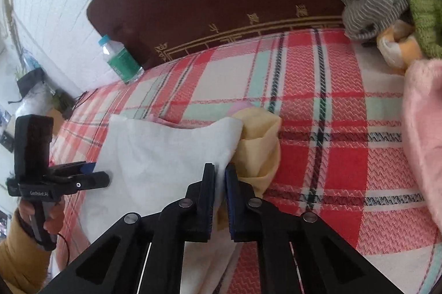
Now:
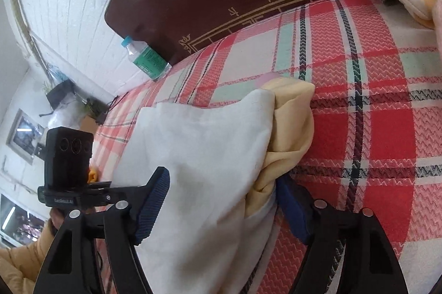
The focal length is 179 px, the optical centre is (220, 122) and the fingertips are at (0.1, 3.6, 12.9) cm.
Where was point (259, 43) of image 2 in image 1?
[234, 65]
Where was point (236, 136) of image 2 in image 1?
[206, 160]
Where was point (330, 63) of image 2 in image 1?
[300, 98]
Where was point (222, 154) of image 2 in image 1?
[192, 174]
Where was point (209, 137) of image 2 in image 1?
[180, 157]
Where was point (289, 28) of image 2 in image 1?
[266, 56]
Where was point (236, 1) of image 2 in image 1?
[218, 18]
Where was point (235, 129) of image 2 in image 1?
[205, 152]
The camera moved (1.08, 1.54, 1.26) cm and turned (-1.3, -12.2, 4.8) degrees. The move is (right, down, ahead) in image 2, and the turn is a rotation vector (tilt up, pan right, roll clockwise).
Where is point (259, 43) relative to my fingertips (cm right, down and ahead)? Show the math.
In image 1: (234, 65)
Lens distortion: too large to triangulate
Depth by eye ≈ 19.7 cm
Right of the camera ≈ 4.7 cm
Down from the camera ≈ -9.6 cm
From the fingertips = (right, down, depth) − fingertips = (4.7, -9.6, 19.7) − (0.1, 3.6, 12.9) = (4.6, -13.2, 6.8) cm
Between the fingers? no
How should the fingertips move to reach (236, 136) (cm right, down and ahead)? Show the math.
In image 1: (206, 160)
Lens distortion: small
Corrected for the turn = (206, 160) rotated by (1.3, 12.2, -4.8) degrees = (247, 155)
Parallax in y = 155 − 136 = 19 px
Pixels from centre = 155 − 122 = 33 px
Depth = (focal length × move down − pixels from centre × move ahead) / parallax = (179 × 1.54 − 33 × 1.26) / 19 = (275.66 − 41.58) / 19 = 234.08 / 19 = 12.3 cm
Right of the camera = (x − centre x) × depth / focal length = (236 − 220) × 12.3 / 179 = 1.1 cm
Down from the camera = (y − centre y) × depth / focal length = (136 − 122) × 12.3 / 179 = 1.0 cm
From the fingertips = (right, down, depth) − fingertips = (1.1, 1.0, 12.3) − (0.1, 3.6, 12.9) = (1.0, -2.6, -0.6) cm
Between the fingers? no
